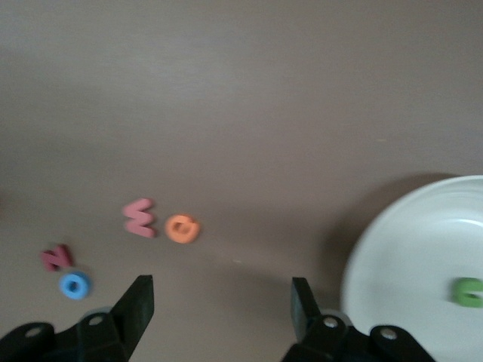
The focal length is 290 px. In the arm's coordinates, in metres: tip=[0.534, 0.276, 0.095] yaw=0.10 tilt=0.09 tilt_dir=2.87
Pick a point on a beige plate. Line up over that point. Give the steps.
Beige plate: pixel (370, 249)
Spot straight below the gripper: (239, 238)
Gap right in the image ~ 0.108 m
Gap up in the image ~ -0.002 m
Image right, in the arm's axes = (cos(yaw), sin(yaw)) = (cos(0.10), sin(0.10)) = (0.995, 0.100)
Image up, in the arm's axes = (-sin(yaw), cos(yaw)) = (-0.100, 0.995)
Move = gap right * image right + gap up * image up = 0.108 * (0.995, 0.100) + (-0.002) * (-0.100, 0.995) = (0.108, 0.009) m
Target = tip + move = (0.534, 0.276) + (0.108, 0.009) = (0.642, 0.285) m
Distance to move = sqrt(0.108**2 + 0.009**2) = 0.108 m
Lined up to begin with (within 0.02 m)? 0.108 >= 0.02, so no
